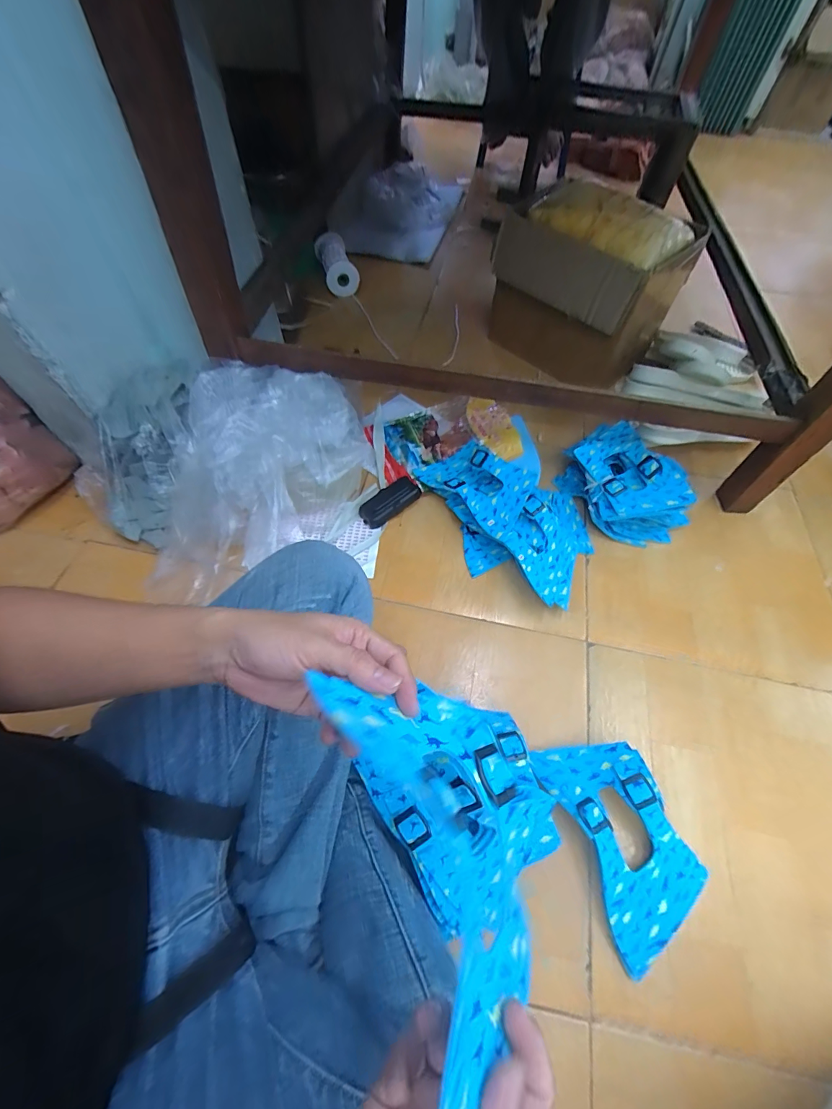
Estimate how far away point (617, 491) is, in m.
0.665
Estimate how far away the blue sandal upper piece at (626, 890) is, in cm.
47.9
